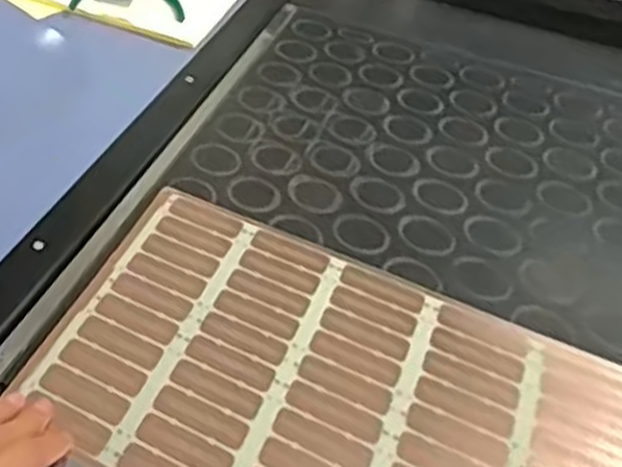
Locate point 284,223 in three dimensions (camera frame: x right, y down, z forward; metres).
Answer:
(-0.024, -0.009, 0.676)

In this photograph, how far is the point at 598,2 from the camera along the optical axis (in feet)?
3.379

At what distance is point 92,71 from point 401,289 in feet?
1.221

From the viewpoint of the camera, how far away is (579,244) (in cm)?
73.9

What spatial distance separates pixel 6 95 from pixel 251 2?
13.24 inches

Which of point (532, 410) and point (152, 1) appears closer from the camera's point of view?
point (532, 410)

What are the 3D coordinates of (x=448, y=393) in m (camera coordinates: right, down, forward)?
(0.079, 0.099, 0.586)

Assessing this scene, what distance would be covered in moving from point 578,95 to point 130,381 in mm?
606

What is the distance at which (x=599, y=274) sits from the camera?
0.715 metres

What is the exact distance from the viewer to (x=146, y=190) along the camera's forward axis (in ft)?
2.183

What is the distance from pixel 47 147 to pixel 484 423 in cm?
39.4

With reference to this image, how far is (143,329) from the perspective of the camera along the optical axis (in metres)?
0.559

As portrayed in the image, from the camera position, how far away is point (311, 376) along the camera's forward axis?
567mm

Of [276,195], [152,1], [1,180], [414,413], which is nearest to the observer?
[414,413]

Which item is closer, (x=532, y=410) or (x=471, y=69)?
(x=532, y=410)

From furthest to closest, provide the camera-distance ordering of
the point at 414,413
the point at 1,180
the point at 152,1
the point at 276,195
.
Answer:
the point at 152,1, the point at 276,195, the point at 1,180, the point at 414,413

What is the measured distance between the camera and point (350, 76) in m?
0.874

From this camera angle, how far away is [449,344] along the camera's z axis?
619 millimetres

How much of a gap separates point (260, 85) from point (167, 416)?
40.5 centimetres

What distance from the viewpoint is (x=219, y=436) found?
516mm

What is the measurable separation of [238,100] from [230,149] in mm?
83

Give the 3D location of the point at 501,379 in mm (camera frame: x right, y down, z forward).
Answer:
(114, 92, 605)
